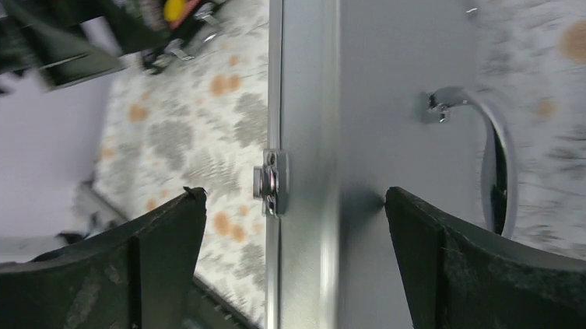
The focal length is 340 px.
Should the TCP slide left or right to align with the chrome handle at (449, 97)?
right
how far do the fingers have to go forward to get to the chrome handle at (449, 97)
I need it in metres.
0.072 m
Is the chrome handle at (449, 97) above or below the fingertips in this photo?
above
